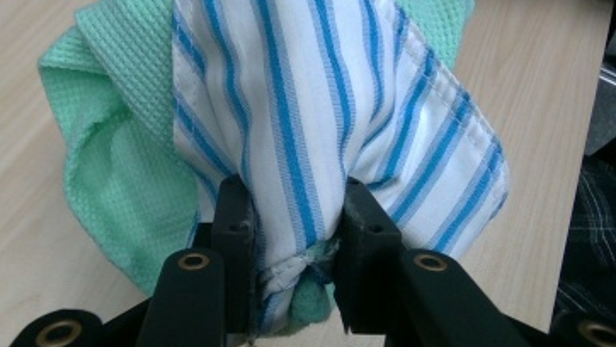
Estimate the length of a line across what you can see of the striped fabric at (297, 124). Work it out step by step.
True size ≈ 7.7 cm
Edges: (193, 168), (442, 64)
Apparent size = √((442 - 193)² + (168 - 64)²) = 270 px
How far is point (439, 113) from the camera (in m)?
0.101
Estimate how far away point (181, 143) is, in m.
0.108
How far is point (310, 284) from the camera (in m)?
0.092
